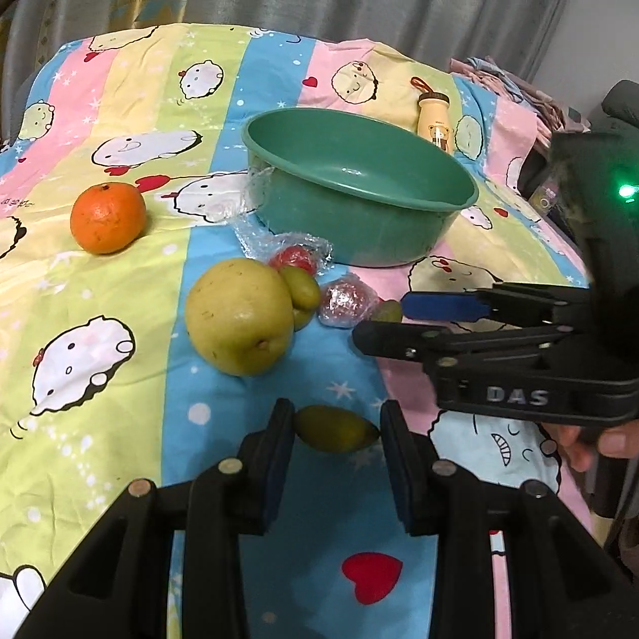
<question>Suppose the picture is reflected across a vertical line. Would the small oval fruit near (335, 428) then sit to the right or left of the bottle near (435, 122)?
[A] right [B] left</question>
<answer>A</answer>
<question>Would `dist(the small oval fruit near (335, 428)) < dist(the bottle near (435, 122))` evaluate to true, with dist measured from the camera?
[A] yes [B] no</question>
<answer>A</answer>
<question>Using only one horizontal arrow key, which one, right or left, walks a crosshair from the bottle near (435, 122) onto the orange near (108, 218)?
[A] left [B] right</question>
<answer>A</answer>
<question>If this photo were flipped horizontally, left to right, would the orange near (108, 218) be on the right or left side of the large pear near (238, 316)?
[A] right [B] left</question>
<answer>A</answer>
